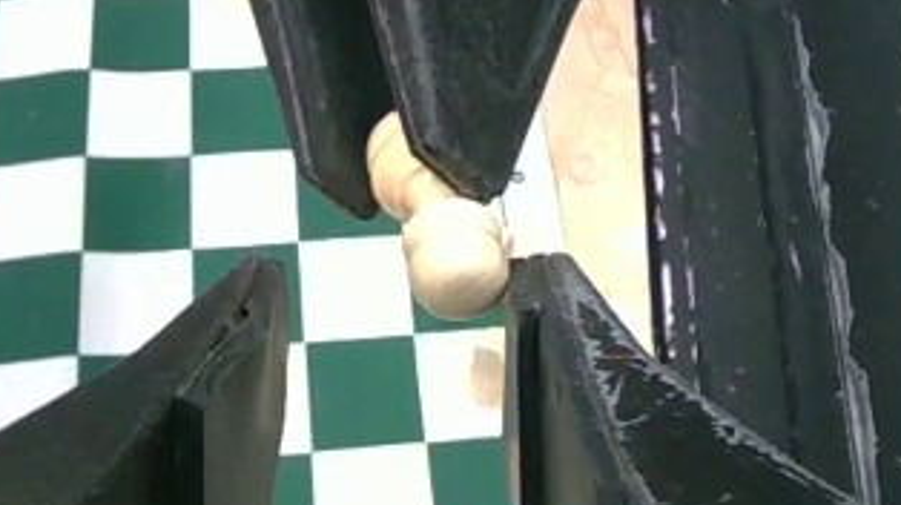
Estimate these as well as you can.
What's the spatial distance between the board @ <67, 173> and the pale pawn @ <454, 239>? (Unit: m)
About 0.335 m apart.
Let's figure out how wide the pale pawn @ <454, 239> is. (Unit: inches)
That'd be about 0.4 in.
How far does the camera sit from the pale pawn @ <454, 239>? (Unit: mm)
The pale pawn @ <454, 239> sits about 136 mm away.
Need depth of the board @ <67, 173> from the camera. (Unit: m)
Roughly 0.439 m from the viewpoint.
